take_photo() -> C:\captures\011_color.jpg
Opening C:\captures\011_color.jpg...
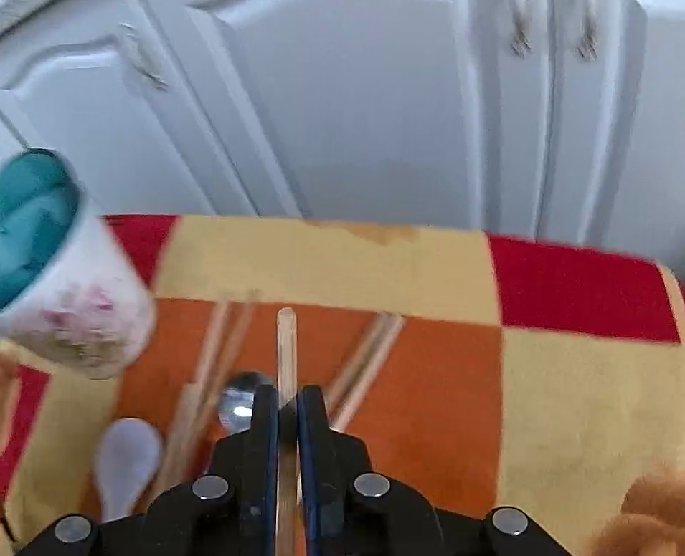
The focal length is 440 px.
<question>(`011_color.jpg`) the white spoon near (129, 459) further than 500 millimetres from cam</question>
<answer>no</answer>
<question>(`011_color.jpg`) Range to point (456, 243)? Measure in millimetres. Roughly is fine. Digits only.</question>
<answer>295</answer>
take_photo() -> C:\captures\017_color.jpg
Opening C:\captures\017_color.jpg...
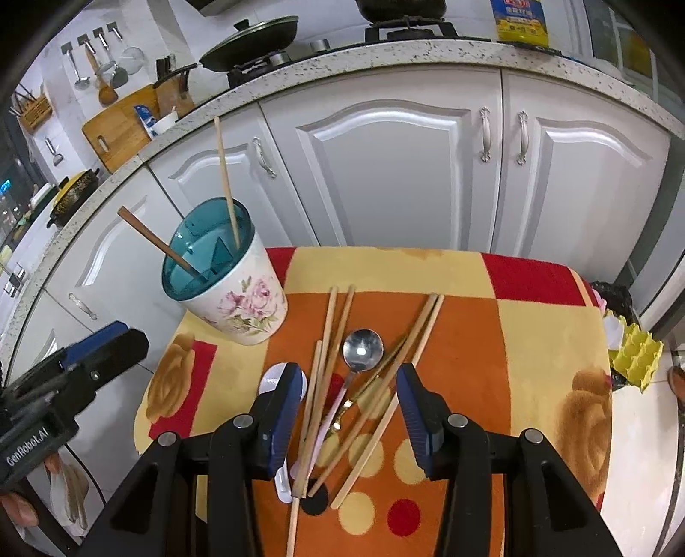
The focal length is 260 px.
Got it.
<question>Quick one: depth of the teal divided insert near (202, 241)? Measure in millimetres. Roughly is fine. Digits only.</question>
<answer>282</answer>
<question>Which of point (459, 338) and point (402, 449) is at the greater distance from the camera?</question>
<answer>point (459, 338)</answer>
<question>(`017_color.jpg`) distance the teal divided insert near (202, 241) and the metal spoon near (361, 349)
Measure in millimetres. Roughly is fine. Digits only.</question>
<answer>227</answer>
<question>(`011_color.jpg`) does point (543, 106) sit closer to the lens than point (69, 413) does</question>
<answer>no</answer>
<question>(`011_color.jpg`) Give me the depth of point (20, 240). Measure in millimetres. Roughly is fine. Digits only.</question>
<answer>271</answer>
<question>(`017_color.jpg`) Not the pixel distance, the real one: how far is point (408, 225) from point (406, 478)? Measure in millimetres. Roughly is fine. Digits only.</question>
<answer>516</answer>
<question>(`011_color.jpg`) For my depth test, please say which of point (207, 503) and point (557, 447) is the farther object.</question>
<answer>point (557, 447)</answer>
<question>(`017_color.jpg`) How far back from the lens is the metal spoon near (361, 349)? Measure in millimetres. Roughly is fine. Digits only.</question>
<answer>246</answer>
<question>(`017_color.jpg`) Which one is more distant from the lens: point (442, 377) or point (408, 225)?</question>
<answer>point (408, 225)</answer>
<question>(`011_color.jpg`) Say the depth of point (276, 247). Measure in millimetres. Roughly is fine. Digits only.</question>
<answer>330</answer>
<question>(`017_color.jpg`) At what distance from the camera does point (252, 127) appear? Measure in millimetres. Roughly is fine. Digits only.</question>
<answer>432</answer>
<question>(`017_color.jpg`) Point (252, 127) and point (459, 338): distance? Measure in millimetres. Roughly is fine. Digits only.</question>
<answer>535</answer>
